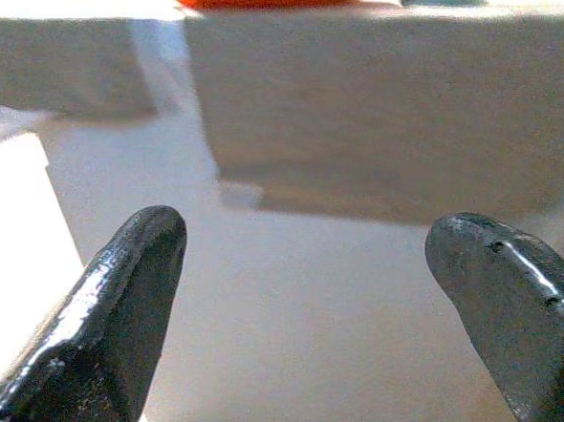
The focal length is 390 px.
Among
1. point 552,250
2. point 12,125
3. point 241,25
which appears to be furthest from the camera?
point 12,125

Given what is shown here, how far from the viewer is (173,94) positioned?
0.369 meters

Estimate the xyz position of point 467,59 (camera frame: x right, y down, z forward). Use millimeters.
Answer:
(146, -119, 300)

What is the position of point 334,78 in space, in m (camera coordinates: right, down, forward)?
(0.044, -0.113, 0.328)

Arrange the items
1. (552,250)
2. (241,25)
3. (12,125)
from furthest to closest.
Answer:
(12,125), (241,25), (552,250)

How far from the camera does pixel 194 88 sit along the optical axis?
0.361 m

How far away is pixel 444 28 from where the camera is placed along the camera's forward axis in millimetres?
294

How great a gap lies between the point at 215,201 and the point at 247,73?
15.6 cm

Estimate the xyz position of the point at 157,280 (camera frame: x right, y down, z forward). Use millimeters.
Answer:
(-26, 14, 81)

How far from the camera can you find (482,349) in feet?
0.282

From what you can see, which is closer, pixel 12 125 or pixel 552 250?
pixel 552 250

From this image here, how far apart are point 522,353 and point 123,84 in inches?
15.21

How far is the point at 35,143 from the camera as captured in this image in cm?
43.8

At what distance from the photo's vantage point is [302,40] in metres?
0.318

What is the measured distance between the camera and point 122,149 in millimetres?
423

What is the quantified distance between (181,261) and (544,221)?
38.6cm

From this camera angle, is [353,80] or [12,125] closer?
[353,80]

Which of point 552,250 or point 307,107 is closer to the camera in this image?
point 552,250

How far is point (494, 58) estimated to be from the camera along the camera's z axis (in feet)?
0.973

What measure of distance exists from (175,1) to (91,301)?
345mm

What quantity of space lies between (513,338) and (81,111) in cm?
42.8

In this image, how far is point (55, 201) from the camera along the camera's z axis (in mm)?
504

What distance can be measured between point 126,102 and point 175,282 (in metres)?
0.336
